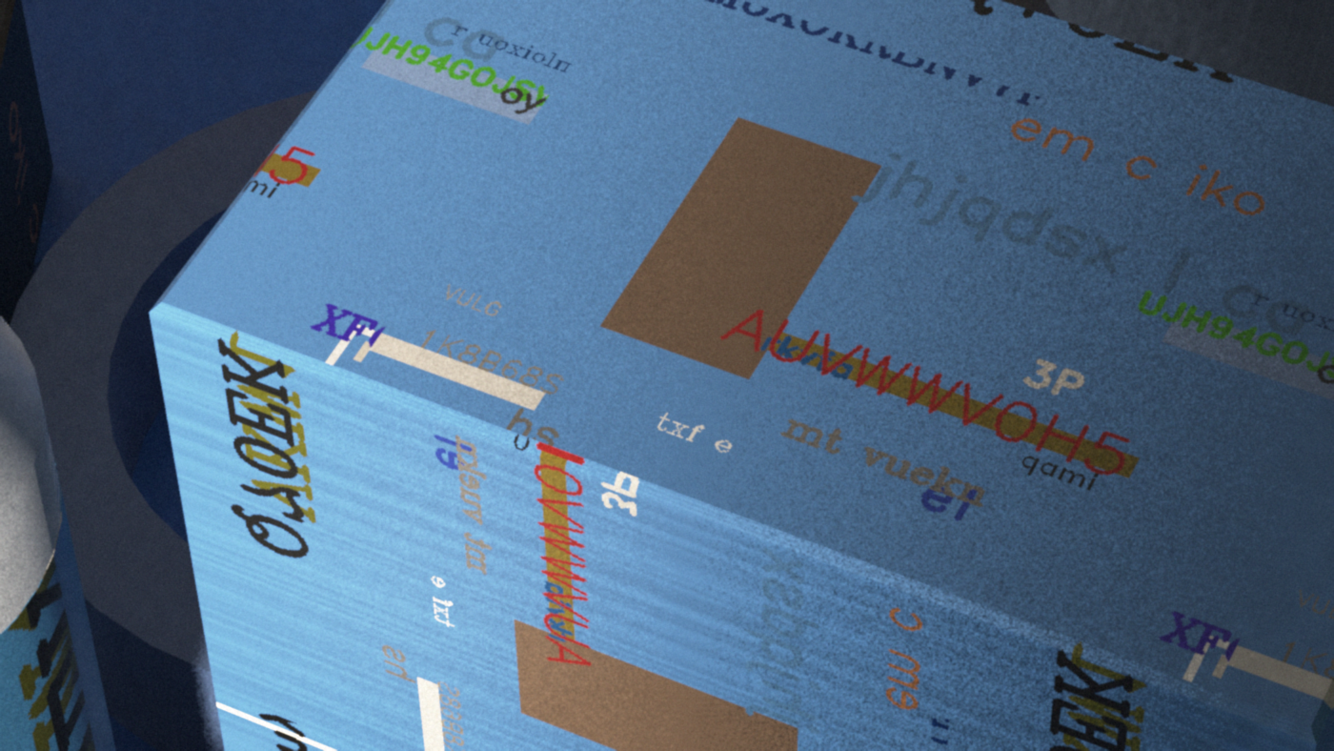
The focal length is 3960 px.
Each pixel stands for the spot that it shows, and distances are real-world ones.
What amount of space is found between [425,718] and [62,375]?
17.1 cm

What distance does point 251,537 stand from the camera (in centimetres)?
33.9

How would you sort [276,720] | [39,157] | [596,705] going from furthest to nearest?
[39,157]
[276,720]
[596,705]

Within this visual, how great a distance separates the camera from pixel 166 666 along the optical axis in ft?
1.572

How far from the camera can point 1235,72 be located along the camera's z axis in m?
0.523

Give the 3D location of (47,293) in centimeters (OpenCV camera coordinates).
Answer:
(-8.1, -1.1, 51.5)

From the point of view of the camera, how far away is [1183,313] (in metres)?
0.318

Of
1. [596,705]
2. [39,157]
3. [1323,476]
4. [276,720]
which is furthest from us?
[39,157]

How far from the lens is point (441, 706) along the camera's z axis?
34.4cm

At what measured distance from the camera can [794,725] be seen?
0.321 m

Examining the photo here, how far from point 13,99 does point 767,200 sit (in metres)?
0.229

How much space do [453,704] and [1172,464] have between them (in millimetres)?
71

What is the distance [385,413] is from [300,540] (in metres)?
0.024

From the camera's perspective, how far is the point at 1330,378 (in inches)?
12.35

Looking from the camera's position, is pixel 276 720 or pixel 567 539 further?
pixel 276 720

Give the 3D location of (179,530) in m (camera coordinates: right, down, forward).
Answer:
(-0.064, 0.020, 0.520)

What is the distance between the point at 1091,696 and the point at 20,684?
147mm

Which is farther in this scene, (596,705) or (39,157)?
(39,157)

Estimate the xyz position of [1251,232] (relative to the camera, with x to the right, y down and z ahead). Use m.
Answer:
(0.048, -0.012, 0.324)

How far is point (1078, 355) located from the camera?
31.6cm

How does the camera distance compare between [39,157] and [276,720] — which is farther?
[39,157]

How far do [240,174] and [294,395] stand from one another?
212mm

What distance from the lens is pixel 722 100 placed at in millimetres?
335
